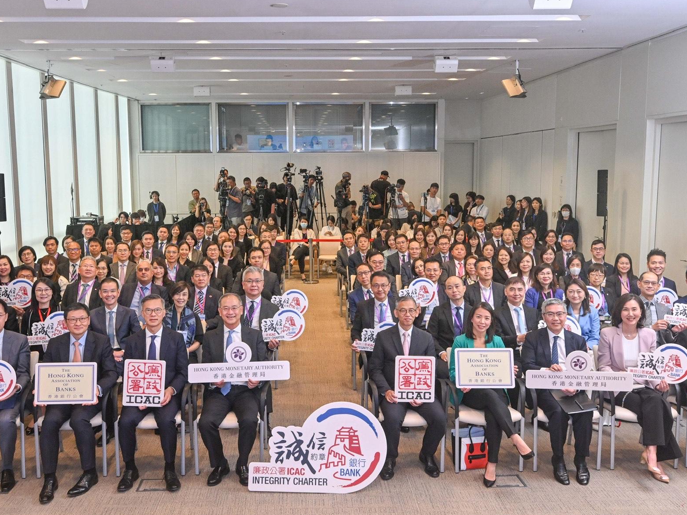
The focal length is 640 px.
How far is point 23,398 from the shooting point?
14.4ft

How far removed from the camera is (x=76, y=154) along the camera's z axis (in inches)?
538

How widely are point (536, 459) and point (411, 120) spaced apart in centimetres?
1476

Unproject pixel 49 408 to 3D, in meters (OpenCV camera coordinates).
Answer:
(-2.04, 1.05, 4.33)

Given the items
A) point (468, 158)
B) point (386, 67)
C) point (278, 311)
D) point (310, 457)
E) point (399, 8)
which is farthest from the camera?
point (468, 158)

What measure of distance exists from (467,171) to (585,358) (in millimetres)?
15078

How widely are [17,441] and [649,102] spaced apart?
8905mm

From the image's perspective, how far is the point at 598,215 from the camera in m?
10.7

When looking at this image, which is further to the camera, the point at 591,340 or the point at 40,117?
the point at 40,117

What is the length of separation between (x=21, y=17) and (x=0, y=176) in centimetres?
282

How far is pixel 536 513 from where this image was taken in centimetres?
420

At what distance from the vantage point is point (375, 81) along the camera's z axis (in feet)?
43.8

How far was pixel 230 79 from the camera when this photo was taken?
41.8 ft

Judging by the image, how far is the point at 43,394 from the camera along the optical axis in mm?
4276

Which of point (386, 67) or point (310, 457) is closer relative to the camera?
point (310, 457)

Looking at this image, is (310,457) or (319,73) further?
(319,73)

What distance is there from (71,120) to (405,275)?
9.07 metres

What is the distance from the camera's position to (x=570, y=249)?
338 inches

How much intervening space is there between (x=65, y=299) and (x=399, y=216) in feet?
29.4

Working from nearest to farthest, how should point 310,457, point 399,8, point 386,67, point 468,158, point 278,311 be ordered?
1. point 310,457
2. point 278,311
3. point 399,8
4. point 386,67
5. point 468,158

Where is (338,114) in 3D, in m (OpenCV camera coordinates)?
(-0.14, -4.12, 18.28)

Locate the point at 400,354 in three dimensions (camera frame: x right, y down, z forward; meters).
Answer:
(0.42, 0.72, 4.81)

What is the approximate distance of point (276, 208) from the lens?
14853mm
